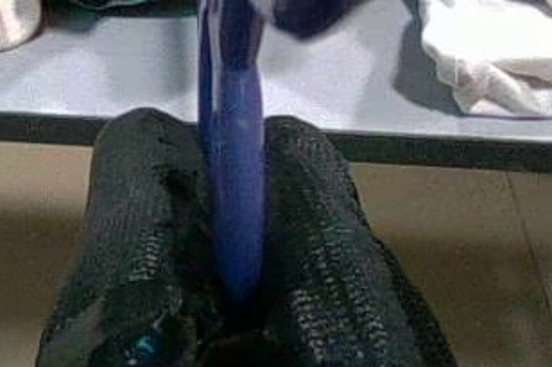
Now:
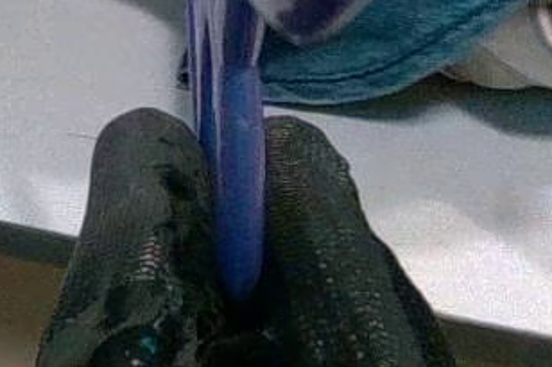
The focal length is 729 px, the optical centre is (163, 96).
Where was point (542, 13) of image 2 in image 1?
out of view
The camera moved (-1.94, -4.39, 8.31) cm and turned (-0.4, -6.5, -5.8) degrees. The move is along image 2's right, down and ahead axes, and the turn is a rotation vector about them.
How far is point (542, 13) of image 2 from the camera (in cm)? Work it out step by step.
Same point in image 1: out of view, so can't triangulate
Estimated depth ~ 19.0 cm
